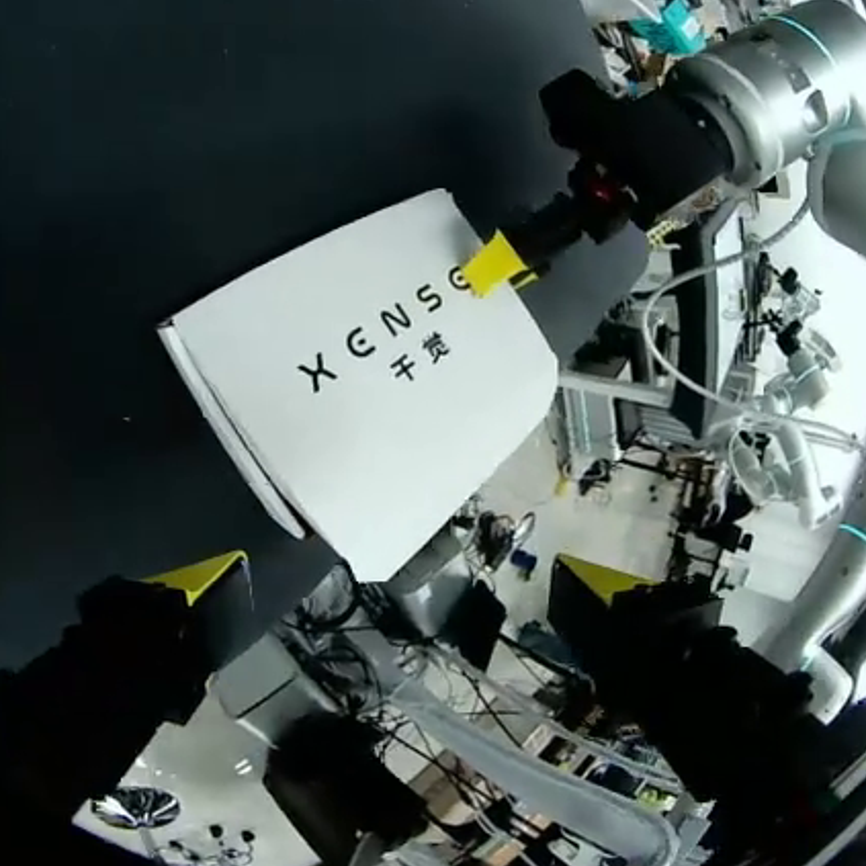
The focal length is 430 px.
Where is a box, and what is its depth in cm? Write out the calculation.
Location: (381, 365)
Opposite edges: (291, 251), (460, 505)
Size in pixels = √((460 − 291)² + (505 − 251)²) = 305 px
True size ≈ 16.2 cm
Depth = focal length × true size / size in pixels = 430 × 16.2 / 305 = 22.8 cm
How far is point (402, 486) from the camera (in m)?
0.213
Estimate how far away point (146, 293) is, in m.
0.195
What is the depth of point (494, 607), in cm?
105.9
